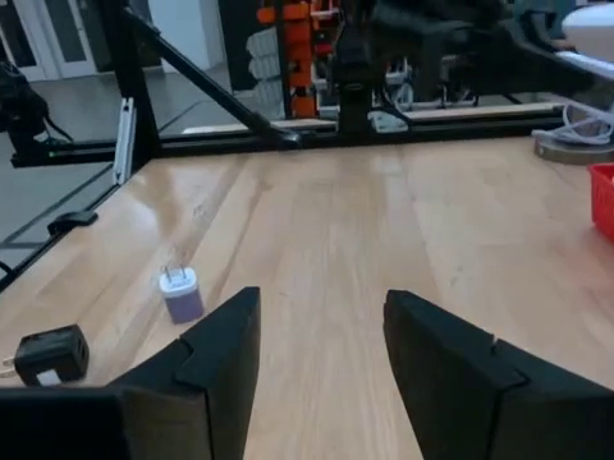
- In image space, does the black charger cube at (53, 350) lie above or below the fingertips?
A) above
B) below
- B
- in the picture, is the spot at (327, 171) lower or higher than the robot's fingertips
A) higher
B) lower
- A
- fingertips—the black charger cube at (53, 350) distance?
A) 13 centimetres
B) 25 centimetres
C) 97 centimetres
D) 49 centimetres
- B
